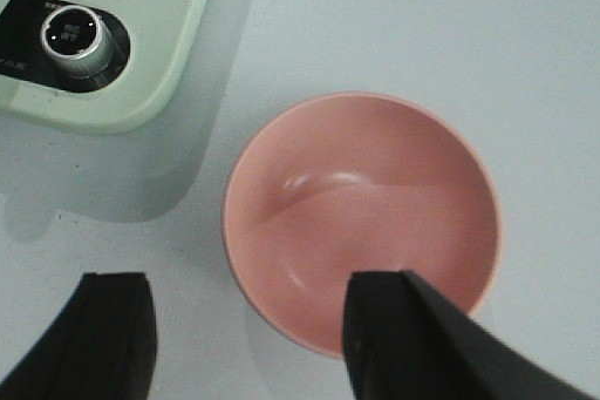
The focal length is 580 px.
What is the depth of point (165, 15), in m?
0.320
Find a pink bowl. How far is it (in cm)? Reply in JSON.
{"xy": [354, 181], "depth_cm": 33.9}
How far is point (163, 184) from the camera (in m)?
0.354
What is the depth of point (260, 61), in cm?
37.5
